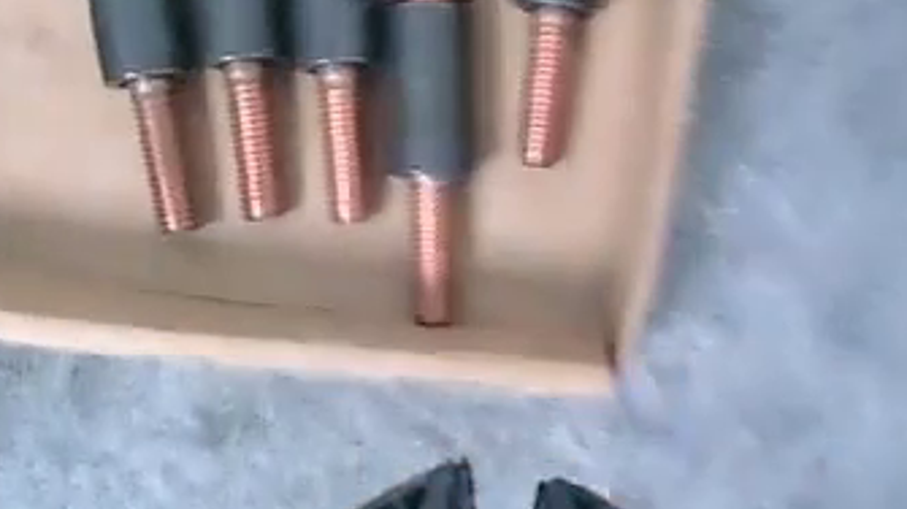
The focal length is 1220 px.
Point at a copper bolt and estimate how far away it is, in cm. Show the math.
Pixel: (152, 93)
Endpoints: (149, 80), (180, 231)
Span in the image = √((180 - 149)² + (231 - 80)²) = 154 px
Physical span ≈ 3.2 cm
Distance = focal length · physical span / span in the image = 1220 · 3.2 / 154 = 25.4 cm
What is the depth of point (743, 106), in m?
0.265
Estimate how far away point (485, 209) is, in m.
0.264
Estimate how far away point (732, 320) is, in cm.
26.5
